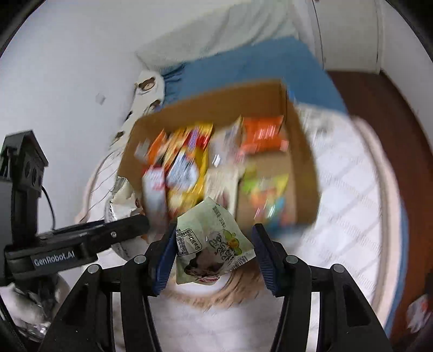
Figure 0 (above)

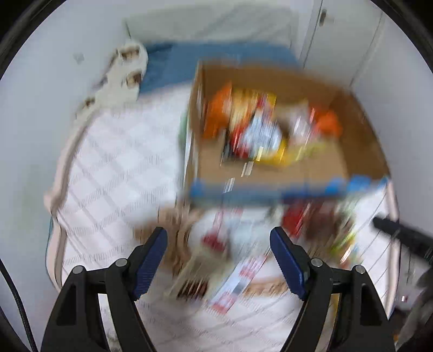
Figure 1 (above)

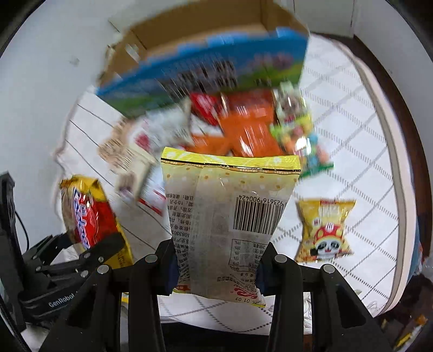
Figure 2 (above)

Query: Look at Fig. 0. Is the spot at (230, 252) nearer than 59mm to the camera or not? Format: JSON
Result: {"result": false}
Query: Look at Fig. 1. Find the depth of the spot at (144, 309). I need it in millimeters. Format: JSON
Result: {"result_mm": 227}
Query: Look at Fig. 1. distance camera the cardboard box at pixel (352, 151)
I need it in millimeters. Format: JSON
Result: {"result_mm": 273}
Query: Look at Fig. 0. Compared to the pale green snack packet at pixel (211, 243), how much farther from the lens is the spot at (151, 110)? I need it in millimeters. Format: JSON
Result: {"result_mm": 1013}
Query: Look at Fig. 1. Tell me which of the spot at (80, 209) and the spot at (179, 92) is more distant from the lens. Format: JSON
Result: {"result": "spot at (179, 92)"}
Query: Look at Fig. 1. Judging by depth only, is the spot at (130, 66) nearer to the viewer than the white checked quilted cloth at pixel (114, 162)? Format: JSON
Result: {"result": false}
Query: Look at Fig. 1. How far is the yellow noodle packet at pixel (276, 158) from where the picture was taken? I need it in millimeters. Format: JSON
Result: {"result_mm": 275}
